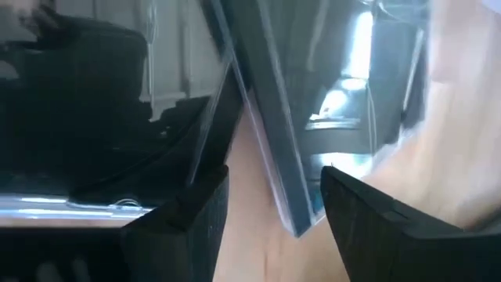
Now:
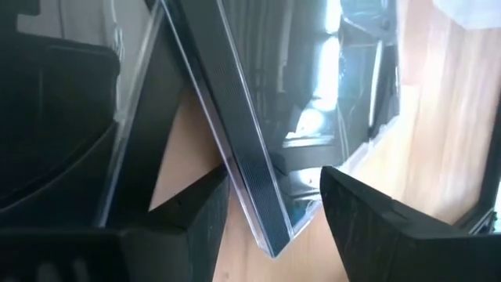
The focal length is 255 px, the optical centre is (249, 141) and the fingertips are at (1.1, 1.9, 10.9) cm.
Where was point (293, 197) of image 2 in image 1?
[314, 181]
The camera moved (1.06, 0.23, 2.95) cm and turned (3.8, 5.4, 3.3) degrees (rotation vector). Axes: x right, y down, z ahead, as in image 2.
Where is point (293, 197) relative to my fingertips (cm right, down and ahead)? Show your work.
Match in image 1: (314, 181)
Lens distortion: small
Corrected for the turn = (314, 181) rotated by (-3.8, -5.4, -3.3) degrees = (292, 194)
Parallax in y = 194 - 197 = -3 px, too small to triangulate
Estimated depth ≈ 12.6 cm
Right of the camera = (x - centre x) * depth / focal length = (293 - 249) * 12.6 / 255 = 2.2 cm
Down from the camera = (y - centre y) * depth / focal length = (197 - 141) * 12.6 / 255 = 2.8 cm
From the fingertips = (right, down, depth) - fingertips = (2.2, 2.8, 12.6) - (1.1, 1.9, 10.9) = (1.1, 0.9, 1.7) cm
Between the fingers? maybe
